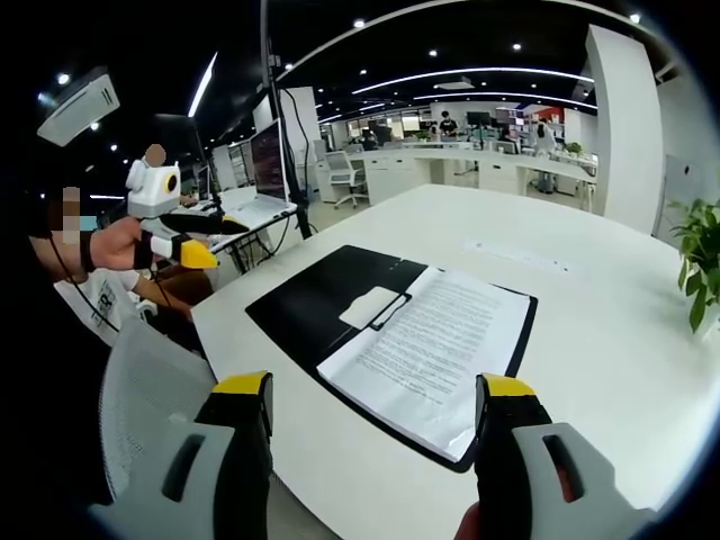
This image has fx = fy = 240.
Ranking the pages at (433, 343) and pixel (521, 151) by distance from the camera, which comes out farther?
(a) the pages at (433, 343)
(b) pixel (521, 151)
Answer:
(b) pixel (521, 151)
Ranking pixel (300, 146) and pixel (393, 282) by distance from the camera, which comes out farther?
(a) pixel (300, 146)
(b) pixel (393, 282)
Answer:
(a) pixel (300, 146)
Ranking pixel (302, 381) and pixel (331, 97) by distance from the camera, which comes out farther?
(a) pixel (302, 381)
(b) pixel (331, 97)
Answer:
(b) pixel (331, 97)
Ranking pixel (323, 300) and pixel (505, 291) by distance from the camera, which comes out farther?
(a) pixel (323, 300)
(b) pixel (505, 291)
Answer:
(a) pixel (323, 300)
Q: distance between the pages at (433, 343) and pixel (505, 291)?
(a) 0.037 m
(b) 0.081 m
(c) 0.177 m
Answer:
(c) 0.177 m
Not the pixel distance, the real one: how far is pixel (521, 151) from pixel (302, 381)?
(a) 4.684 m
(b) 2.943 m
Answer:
(a) 4.684 m
